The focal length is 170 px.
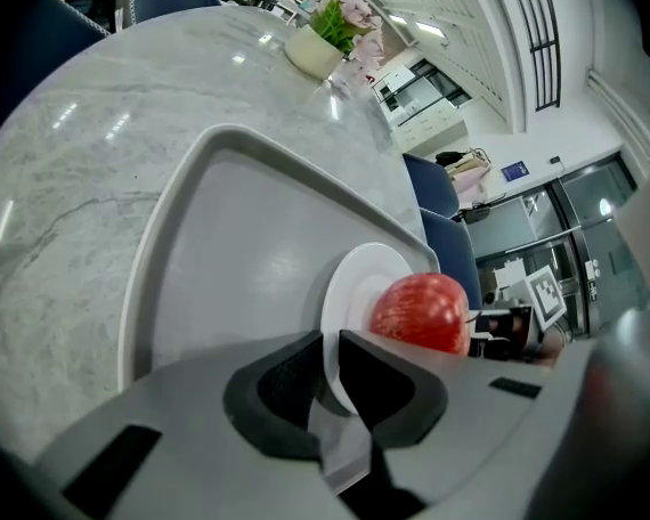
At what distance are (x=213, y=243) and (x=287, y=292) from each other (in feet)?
0.197

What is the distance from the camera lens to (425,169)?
2.295ft

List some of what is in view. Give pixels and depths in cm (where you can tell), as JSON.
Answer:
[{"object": "apple", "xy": [419, 311], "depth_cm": 11.8}, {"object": "plate", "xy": [358, 284]}, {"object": "tray", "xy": [229, 245], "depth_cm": 10.3}]

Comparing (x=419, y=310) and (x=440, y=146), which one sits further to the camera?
(x=440, y=146)

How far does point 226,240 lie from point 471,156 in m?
3.632

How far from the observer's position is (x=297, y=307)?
126 millimetres

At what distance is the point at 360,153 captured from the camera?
28.3 centimetres

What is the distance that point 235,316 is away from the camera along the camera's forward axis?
0.319ft

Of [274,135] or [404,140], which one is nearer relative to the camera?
[274,135]

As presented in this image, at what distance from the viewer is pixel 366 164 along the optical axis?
284 millimetres

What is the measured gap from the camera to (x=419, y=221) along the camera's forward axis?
1.289 ft

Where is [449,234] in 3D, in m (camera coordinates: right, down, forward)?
(0.364, -0.071, 0.433)

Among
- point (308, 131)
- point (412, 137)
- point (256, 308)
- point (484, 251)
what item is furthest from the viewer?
point (412, 137)

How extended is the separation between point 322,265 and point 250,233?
0.215 ft

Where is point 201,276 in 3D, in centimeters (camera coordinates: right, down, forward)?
(-7.1, 1.0, 8.8)

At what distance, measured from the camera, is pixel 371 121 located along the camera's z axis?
39.1cm

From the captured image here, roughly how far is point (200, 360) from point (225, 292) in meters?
0.042

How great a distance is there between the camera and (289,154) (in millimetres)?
131
